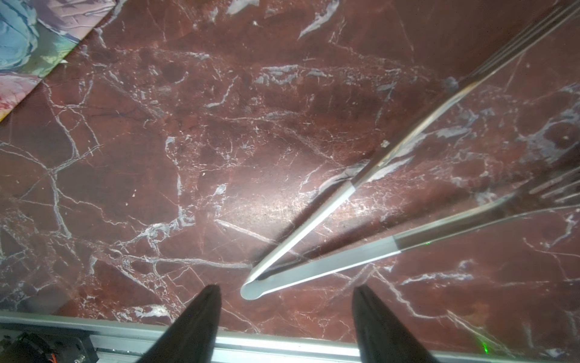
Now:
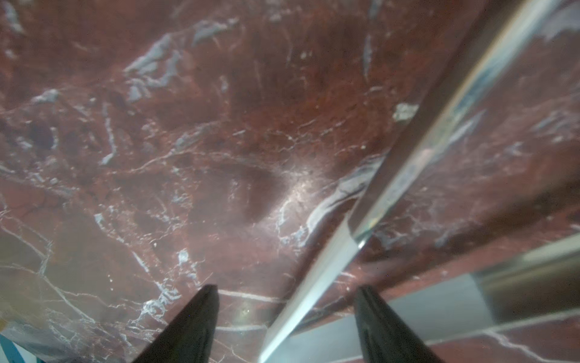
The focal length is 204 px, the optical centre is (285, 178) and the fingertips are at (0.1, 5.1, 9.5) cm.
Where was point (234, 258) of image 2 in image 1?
[260, 201]
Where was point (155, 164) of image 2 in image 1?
[245, 120]
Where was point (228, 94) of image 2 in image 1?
[311, 103]
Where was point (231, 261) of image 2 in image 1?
[256, 202]
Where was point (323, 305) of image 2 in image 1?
[303, 251]
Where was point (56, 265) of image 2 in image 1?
[83, 166]
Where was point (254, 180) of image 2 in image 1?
[301, 151]
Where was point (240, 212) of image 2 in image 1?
[282, 168]
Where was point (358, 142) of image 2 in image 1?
[362, 150]
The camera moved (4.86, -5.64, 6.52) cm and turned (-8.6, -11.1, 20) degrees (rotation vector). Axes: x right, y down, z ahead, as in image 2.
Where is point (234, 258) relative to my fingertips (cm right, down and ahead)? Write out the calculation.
Match in image 1: (260, 201)
Lens distortion: small
Corrected for the turn = (260, 201) rotated by (8.6, 11.1, -20) degrees = (303, 171)
Disparity in y = 171 - 258 = -87 px
Pixels from centre = 171 - 178 = -7 px
Depth = (focal length * move down - pixels from centre * move ahead) / disparity = (204 * (-5.64) - (-7) * 6.52) / (-87) = (-1150.56 - (-45.64)) / (-87) = -1104.92 / (-87) = 12.7 cm
Right of the camera: about -3.1 cm
Down from the camera: about 4.6 cm
From the fingertips = (right, down, depth) - fingertips = (-3.1, 4.6, 12.7) - (0.1, 5.1, 9.5) = (-3.2, -0.5, 3.2) cm
If I closed now, would that point be between the fingertips? no
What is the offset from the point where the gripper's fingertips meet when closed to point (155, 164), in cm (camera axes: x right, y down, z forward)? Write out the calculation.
Match in image 1: (245, 120)
Lens distortion: small
Corrected for the turn = (245, 120) rotated by (8.6, 11.1, -20) degrees = (260, 99)
Disparity in x = 260 - 155 = 105 px
Pixels from centre = 260 - 285 = -25 px
Depth = (focal length * move right - pixels from centre * move ahead) / disparity = (204 * 4.86 - (-25) * 6.52) / 105 = (991.44 - (-163)) / 105 = 1154.44 / 105 = 11.0 cm
Right of the camera = (x - centre x) * depth / focal length = (155 - 285) * 11.0 / 204 = -7.0 cm
Down from the camera = (y - centre y) * depth / focal length = (164 - 178) * 11.0 / 204 = -0.8 cm
From the fingertips = (right, down, depth) - fingertips = (-7.0, -0.8, 11.0) - (0.1, 5.1, 9.5) = (-7.1, -5.9, 1.5) cm
If I closed now, would that point be between the fingertips? no
